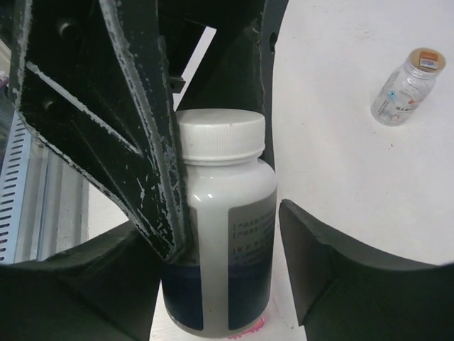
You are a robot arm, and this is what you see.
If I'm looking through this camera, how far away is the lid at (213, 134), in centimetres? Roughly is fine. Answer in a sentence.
The range from the camera to the lid at (213, 134) is 9 cm.
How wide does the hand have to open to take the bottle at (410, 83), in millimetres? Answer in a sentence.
The bottle at (410, 83) has a width of 48 mm.
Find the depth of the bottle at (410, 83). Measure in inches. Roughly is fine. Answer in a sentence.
The bottle at (410, 83) appears at a camera distance of 13 in.
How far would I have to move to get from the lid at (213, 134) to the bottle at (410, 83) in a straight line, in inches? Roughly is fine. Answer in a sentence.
The Euclidean distance from the lid at (213, 134) to the bottle at (410, 83) measures 13 in.
